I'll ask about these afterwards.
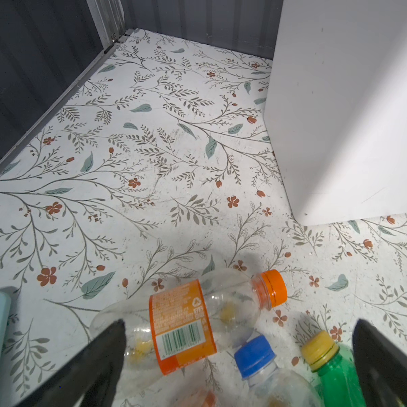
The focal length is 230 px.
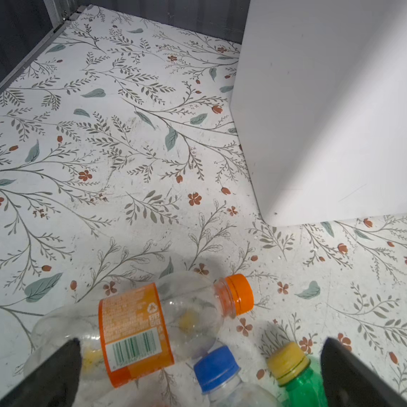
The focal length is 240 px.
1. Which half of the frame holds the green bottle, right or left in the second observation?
right
